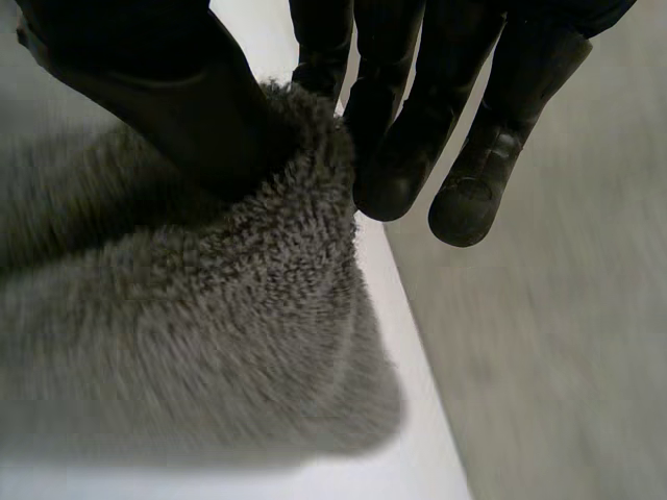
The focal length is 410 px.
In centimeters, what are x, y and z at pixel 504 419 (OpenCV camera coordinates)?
(23.6, 23.3, 55.0)

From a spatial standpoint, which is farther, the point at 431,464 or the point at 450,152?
the point at 450,152

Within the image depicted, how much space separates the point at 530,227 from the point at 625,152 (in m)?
0.150

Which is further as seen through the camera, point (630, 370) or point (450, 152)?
point (450, 152)

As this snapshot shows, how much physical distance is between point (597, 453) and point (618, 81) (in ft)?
1.596

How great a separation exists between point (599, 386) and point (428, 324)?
0.748 feet

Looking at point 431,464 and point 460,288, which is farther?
point 460,288

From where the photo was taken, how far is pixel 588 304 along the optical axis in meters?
0.528

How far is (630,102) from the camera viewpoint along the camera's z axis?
0.544 meters

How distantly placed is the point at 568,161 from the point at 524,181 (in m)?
0.061

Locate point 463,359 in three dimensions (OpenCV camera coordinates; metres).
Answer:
(0.193, 0.164, 0.592)

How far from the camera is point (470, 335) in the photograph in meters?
0.594

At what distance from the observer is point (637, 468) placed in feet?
1.554

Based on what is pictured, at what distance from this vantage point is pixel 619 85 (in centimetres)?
55.4

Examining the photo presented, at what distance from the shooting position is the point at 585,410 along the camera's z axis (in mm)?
508

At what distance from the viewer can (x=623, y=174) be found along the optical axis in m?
0.534

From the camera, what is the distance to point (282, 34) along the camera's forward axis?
61.8 centimetres

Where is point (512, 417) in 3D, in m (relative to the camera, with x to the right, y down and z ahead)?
(0.245, 0.229, 0.547)

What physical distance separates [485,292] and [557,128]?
0.257 meters

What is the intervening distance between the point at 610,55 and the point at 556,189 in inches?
7.87

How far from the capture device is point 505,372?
56.1cm
